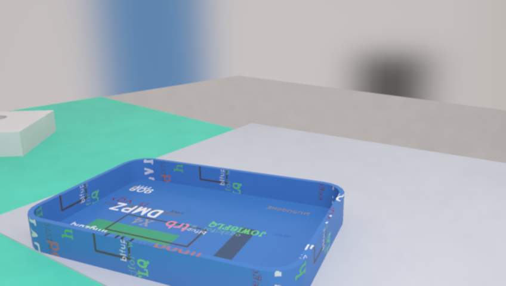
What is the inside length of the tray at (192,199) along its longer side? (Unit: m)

approx. 0.195 metres

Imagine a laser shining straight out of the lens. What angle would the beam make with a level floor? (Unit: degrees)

approx. 17 degrees

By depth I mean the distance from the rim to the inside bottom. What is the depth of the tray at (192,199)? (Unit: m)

approx. 0.020 metres

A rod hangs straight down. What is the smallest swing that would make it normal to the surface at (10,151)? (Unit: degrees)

approx. 90 degrees

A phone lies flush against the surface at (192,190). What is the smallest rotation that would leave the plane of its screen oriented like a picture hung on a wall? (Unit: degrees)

approx. 90 degrees

